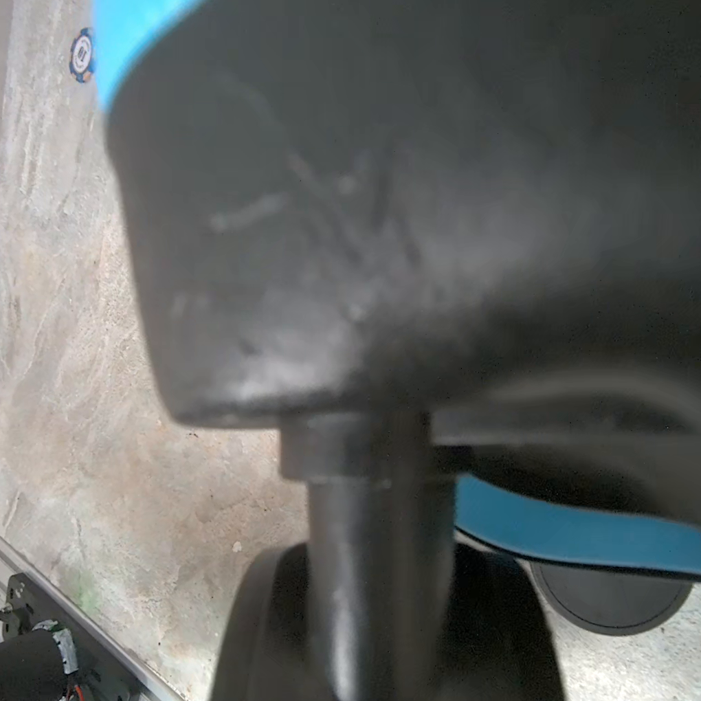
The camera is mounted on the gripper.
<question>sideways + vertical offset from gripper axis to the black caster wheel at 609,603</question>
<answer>You'd move 11.4cm to the right and 8.2cm down.</answer>
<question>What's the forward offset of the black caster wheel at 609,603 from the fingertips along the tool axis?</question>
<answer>Around 9.2cm forward.</answer>
